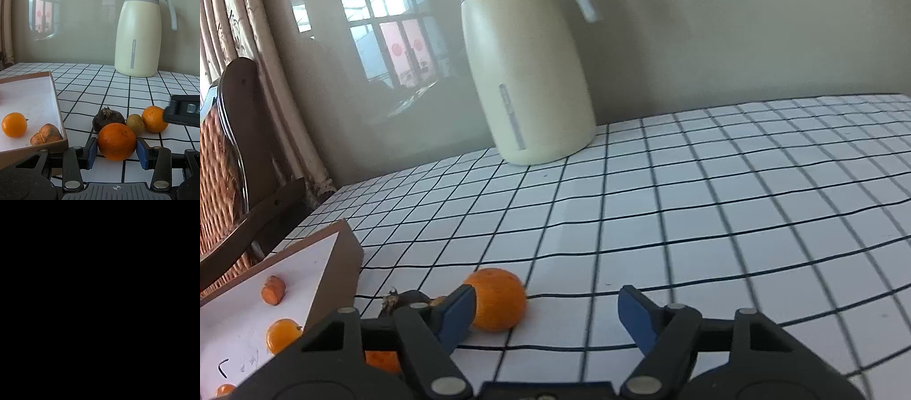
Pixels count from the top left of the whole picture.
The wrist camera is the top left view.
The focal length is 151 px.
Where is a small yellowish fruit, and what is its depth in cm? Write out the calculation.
Pixel: (135, 123)
Opposite edges: (129, 115), (143, 132)
Size in pixels = sqrt((143 - 129)^2 + (132 - 115)^2) = 22 px
True size ≈ 2.9 cm
Depth = focal length * true size / size in pixels = 151 * 2.9 / 22 = 19.9 cm
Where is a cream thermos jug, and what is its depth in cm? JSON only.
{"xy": [138, 31], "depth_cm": 35.9}
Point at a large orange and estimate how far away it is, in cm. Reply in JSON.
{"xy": [116, 141], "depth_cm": 12.8}
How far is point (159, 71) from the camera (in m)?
0.491
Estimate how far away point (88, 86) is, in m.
0.340
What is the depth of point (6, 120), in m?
0.154
